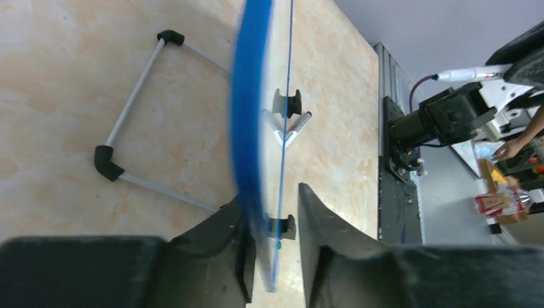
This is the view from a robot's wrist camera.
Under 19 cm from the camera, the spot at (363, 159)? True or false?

false

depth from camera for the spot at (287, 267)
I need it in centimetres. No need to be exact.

26 cm.

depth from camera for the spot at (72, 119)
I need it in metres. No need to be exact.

Approximately 0.19 m.

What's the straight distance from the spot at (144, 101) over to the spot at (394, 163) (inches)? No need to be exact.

They're about 16 in apart.

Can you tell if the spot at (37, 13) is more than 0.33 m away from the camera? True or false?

false

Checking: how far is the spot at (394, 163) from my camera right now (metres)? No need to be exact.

0.49 m.

